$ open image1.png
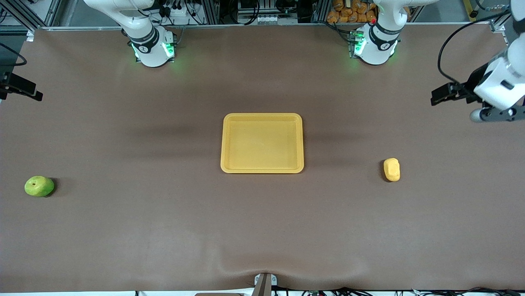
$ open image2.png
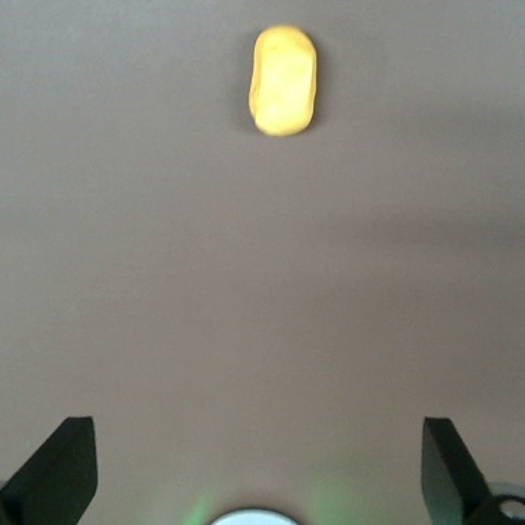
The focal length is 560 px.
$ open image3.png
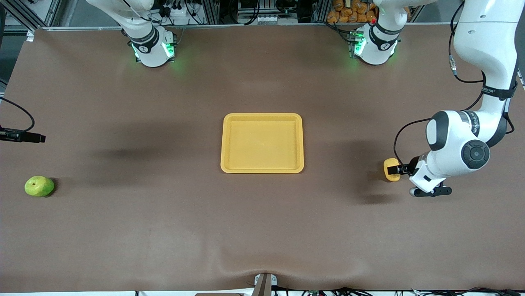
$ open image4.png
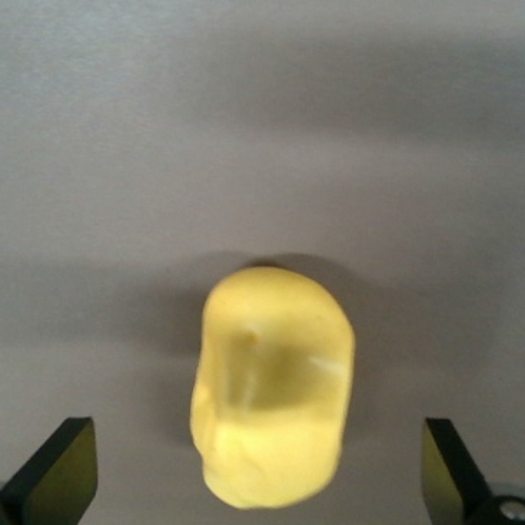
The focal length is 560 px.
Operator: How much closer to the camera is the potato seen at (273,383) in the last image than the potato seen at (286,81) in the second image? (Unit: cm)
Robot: 29.5
